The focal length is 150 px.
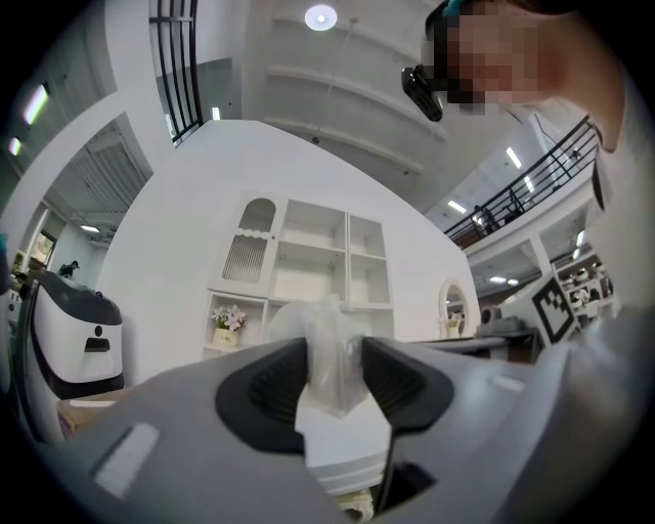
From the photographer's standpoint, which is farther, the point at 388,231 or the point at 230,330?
the point at 388,231

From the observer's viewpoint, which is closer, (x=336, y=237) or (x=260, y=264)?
(x=260, y=264)

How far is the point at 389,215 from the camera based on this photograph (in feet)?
5.226

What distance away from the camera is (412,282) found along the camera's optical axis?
1308mm

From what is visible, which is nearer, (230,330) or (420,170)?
(230,330)

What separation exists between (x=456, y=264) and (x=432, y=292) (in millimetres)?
808

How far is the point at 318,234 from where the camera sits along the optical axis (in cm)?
120.7

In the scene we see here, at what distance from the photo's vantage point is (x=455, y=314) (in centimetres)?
124.1

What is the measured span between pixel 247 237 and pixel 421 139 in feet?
18.901

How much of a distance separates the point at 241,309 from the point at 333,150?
5041 mm

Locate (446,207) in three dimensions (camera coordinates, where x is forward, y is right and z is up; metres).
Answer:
(5.022, 4.587, 2.121)

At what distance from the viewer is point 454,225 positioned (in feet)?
13.204

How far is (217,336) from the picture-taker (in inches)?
23.29

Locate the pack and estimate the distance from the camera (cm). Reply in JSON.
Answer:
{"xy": [330, 358], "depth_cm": 10.1}

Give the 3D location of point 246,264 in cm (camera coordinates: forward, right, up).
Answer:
(71.5, -42.0, -1.7)

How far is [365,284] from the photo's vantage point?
3.797 feet

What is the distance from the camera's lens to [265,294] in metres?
0.686

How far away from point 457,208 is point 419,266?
19.632 feet
